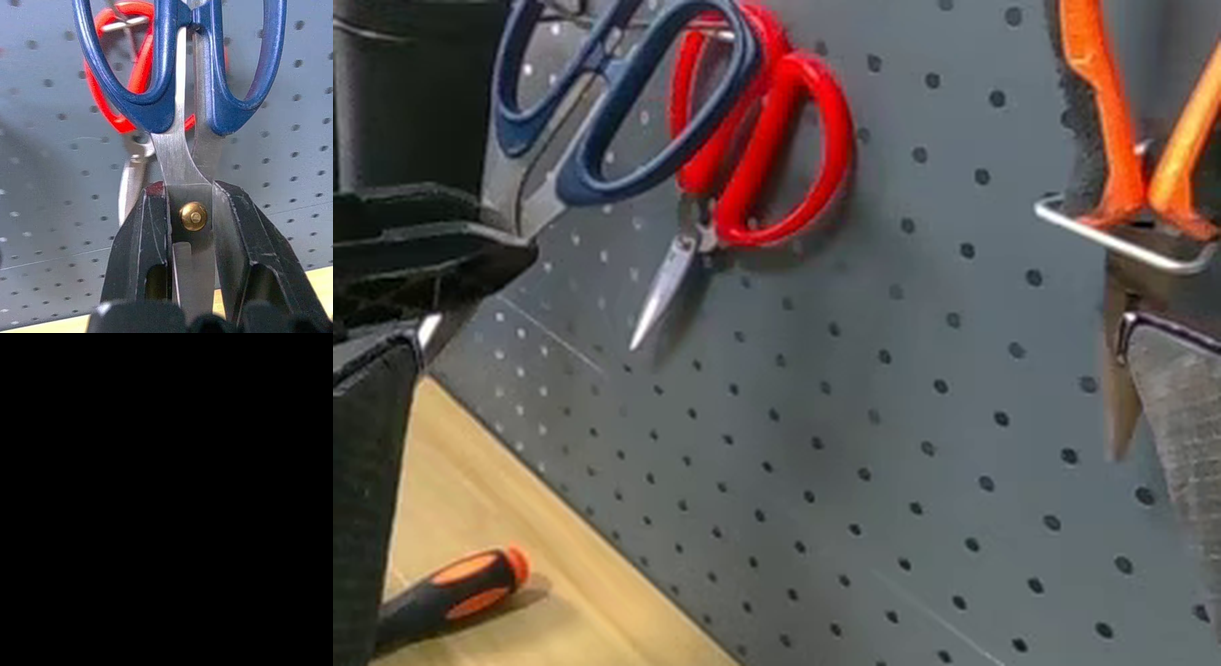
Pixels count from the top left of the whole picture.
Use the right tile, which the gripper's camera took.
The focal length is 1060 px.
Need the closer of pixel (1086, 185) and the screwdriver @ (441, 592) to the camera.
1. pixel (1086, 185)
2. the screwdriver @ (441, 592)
1

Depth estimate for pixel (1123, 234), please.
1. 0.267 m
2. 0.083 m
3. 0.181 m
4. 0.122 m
1

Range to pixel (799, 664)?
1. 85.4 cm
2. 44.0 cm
2

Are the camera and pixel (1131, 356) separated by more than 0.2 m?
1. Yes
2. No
2

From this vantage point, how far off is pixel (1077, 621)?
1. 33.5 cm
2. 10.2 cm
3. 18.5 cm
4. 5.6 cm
1

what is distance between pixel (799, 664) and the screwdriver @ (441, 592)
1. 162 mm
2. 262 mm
1

